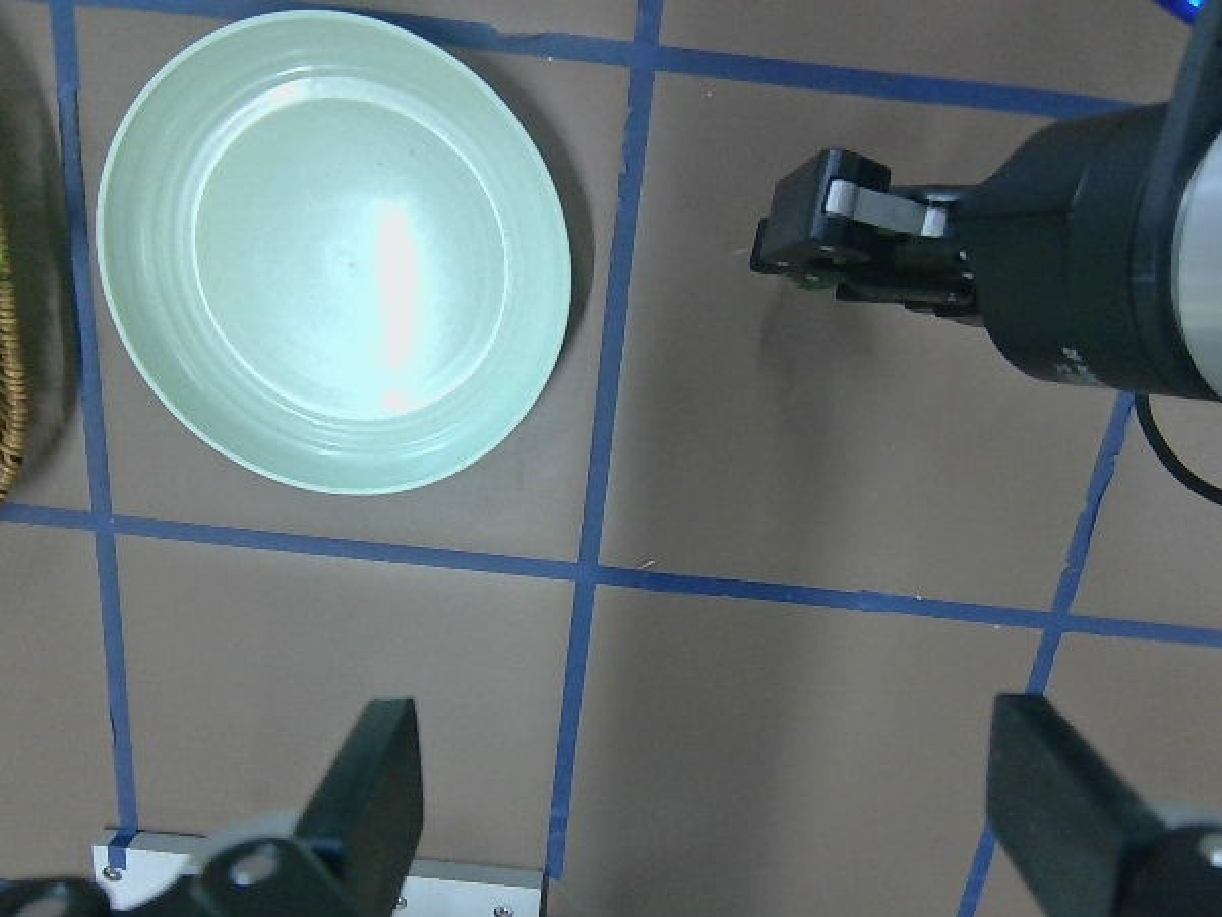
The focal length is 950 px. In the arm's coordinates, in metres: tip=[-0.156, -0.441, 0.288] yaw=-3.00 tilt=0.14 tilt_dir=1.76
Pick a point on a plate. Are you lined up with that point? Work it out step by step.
Plate: pixel (330, 238)
Spot straight below the gripper: (668, 356)
Offset right in the picture ≈ -0.145 m
Offset up in the picture ≈ 0.055 m
Picture right, in the arm's axes = (cos(yaw), sin(yaw)) = (cos(-3.00), sin(-3.00)) = (-0.990, -0.141)
Picture up, in the arm's axes = (-sin(yaw), cos(yaw)) = (0.141, -0.990)
Move = offset right * picture right + offset up * picture up = -0.145 * (-0.990, -0.141) + 0.055 * (0.141, -0.990) = (0.151, -0.034) m
Target = tip + move = (-0.156, -0.441) + (0.151, -0.034) = (-0.005, -0.475) m
Length of the move = sqrt(0.151^2 + (-0.034)^2) = 0.155 m
Lined up (within 0.02 m)? 0.155 >= 0.02, so no
